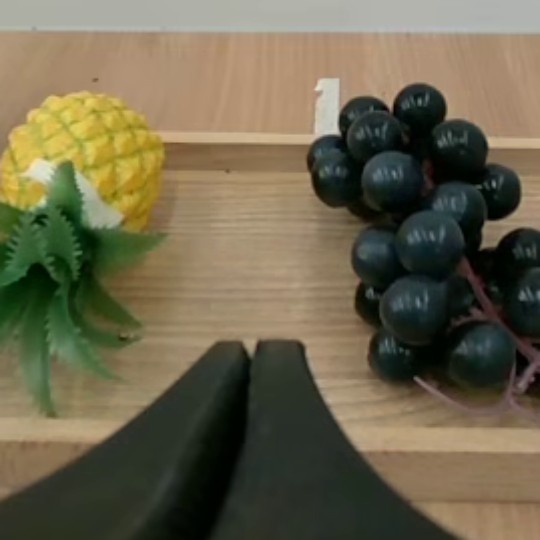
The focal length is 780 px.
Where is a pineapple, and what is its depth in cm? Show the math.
Location: (87, 129)
Opposite edges: (8, 140), (160, 171)
Apparent span = sqrt((160 - 8)**2 + (171 - 140)**2) = 155 px
True span ~ 5.5 cm
Depth = focal length * true span / apparent span = 780 * 5.5 / 155 = 27.7 cm
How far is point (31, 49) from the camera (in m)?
0.468
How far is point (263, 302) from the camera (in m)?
0.288
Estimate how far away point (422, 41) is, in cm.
47.9
